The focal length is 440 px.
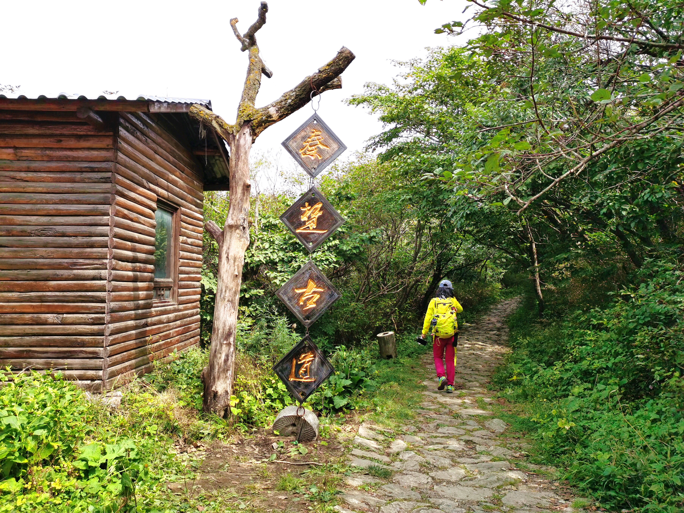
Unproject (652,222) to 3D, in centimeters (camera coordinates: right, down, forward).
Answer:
(473, -52, 669)

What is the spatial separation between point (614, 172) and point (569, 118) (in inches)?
151

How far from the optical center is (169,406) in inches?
208

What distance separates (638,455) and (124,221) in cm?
674

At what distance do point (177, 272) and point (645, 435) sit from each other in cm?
776

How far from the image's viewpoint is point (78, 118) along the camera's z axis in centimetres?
603

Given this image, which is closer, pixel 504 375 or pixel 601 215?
pixel 601 215

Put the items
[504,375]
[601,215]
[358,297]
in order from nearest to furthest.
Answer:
[601,215], [504,375], [358,297]

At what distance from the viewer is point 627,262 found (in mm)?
8102

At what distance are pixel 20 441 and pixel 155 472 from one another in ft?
3.99

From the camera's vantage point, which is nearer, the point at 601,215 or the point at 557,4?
the point at 601,215

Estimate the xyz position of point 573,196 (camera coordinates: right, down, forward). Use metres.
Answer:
(4.13, -1.07, 7.84)

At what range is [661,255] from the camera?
6703mm

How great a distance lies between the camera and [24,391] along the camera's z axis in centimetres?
406

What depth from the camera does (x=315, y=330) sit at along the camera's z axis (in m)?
10.7

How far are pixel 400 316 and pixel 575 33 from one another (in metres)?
10.7

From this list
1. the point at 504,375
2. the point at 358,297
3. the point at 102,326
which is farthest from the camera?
the point at 358,297

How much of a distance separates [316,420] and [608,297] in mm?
6091

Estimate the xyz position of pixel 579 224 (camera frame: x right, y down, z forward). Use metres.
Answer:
(4.55, -0.62, 8.42)

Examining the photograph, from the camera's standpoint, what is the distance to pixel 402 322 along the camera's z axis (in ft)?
44.4

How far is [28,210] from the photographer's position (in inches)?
233

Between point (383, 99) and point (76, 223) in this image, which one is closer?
point (76, 223)

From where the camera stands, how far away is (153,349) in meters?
7.43
